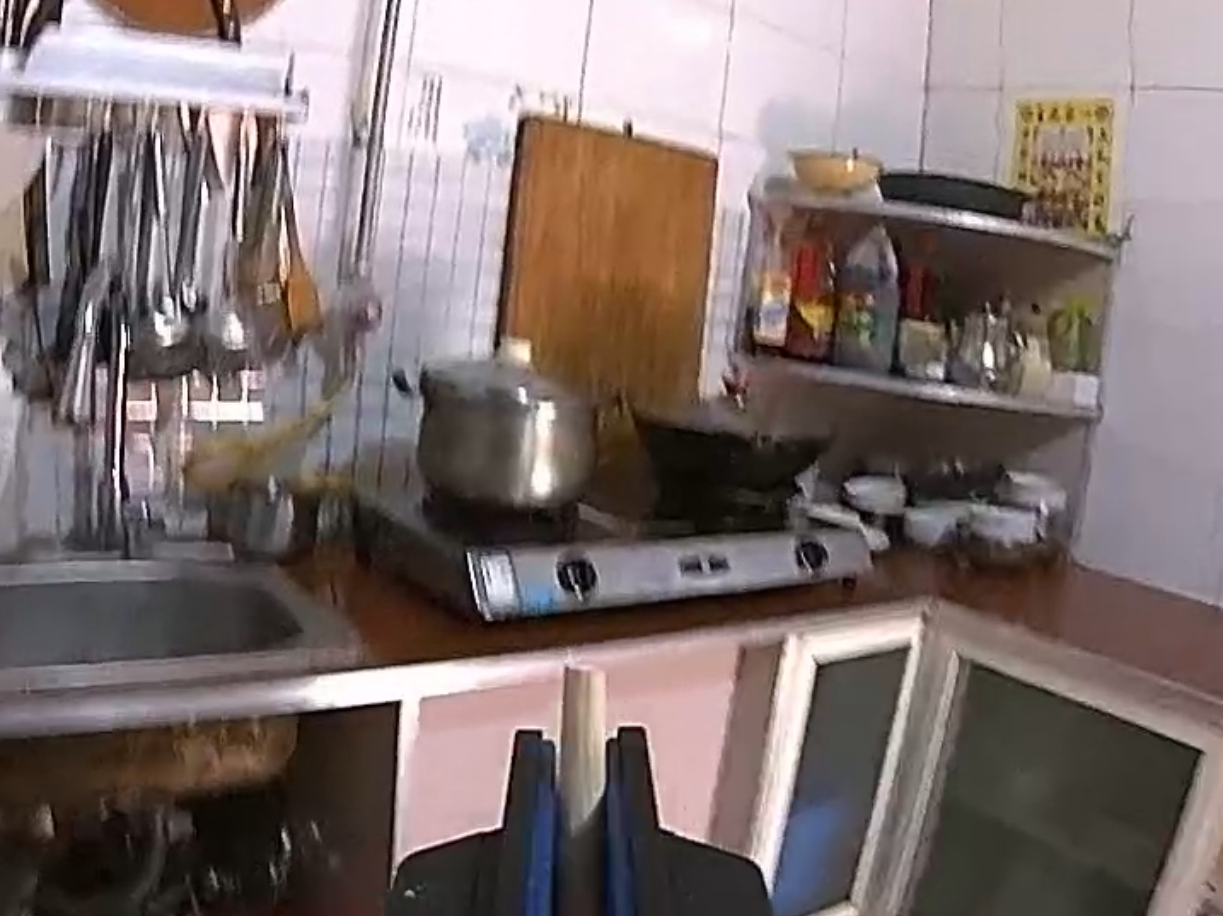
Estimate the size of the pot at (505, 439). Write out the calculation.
True span: about 23.6 cm
Edge pixels: (418, 453), (594, 408)
Span in pixels = sqrt((594 - 418)^2 + (453 - 408)^2) = 182 px
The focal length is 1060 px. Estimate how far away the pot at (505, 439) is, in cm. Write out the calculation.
Depth = focal length * true span / span in pixels = 1060 * 23.6 / 182 = 137.5 cm
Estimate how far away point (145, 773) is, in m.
1.031
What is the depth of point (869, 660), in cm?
157.1
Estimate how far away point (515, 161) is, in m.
1.682
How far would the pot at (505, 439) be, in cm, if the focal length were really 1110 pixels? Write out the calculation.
Depth = focal length * true span / span in pixels = 1110 * 23.6 / 182 = 143.9 cm
